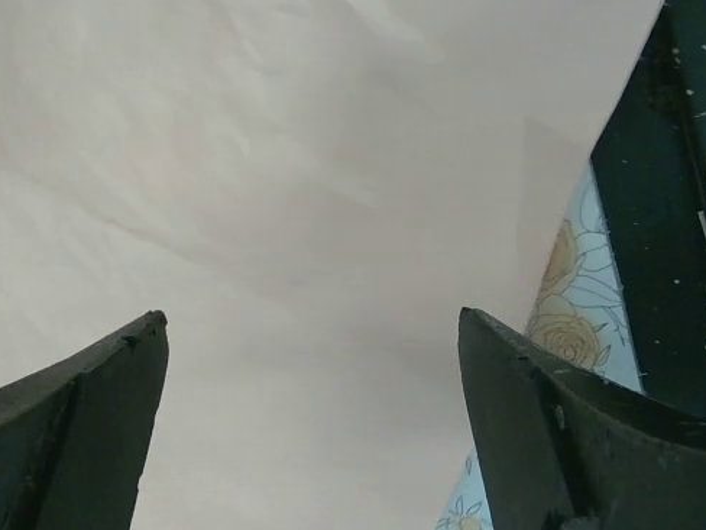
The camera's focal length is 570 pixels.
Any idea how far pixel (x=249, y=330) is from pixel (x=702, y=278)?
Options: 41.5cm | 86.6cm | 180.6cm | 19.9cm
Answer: 19.9cm
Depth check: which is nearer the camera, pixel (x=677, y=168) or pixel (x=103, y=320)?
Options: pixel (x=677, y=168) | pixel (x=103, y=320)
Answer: pixel (x=677, y=168)
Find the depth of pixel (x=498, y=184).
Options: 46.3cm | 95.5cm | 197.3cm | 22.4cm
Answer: 22.4cm
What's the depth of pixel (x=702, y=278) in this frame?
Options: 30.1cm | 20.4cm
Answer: 20.4cm
